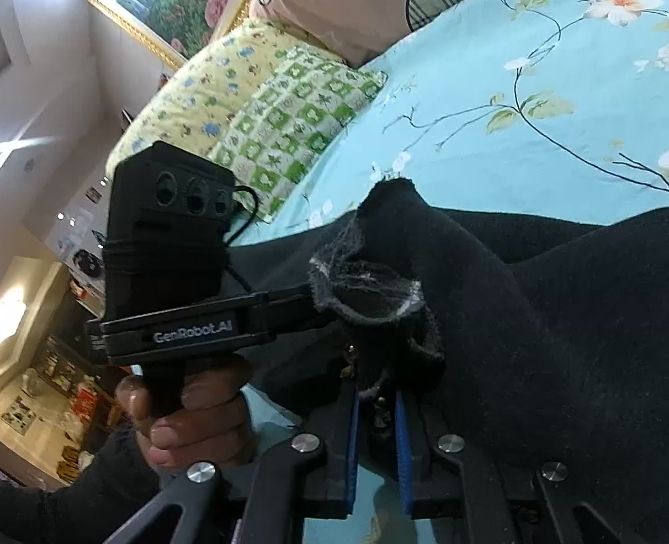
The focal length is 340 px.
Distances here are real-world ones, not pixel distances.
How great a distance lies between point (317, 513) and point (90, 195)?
3370 millimetres

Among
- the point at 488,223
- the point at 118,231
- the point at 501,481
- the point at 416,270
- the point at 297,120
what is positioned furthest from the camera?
the point at 297,120

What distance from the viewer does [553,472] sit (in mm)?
54

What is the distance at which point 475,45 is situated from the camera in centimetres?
35.9

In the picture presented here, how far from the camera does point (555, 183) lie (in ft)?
0.54

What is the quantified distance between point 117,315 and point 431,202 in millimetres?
222

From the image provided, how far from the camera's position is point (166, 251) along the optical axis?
0.15 meters

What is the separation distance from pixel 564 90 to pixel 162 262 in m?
0.30

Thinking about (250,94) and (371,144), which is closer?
(371,144)

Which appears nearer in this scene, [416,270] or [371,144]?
[416,270]

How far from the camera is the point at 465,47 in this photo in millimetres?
376

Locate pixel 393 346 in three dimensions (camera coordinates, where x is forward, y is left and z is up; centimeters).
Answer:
(10.5, -1.8, -2.3)

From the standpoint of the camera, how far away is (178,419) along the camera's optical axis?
14.5cm

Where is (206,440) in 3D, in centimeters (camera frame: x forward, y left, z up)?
(15.0, 6.8, -8.4)

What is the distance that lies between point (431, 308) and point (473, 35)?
47.0cm

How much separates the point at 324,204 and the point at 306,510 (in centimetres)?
38.0

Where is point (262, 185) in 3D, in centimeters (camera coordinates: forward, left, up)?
(55.1, 12.3, 14.5)

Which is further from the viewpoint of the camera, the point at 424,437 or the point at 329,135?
the point at 329,135

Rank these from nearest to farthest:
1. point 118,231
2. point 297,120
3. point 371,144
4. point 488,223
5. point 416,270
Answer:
point 416,270 < point 118,231 < point 488,223 < point 371,144 < point 297,120

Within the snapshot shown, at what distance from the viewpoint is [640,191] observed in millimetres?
115

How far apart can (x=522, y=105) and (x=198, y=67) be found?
0.71 m

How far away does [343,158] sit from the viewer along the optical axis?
0.47 metres

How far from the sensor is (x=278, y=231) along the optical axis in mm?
478
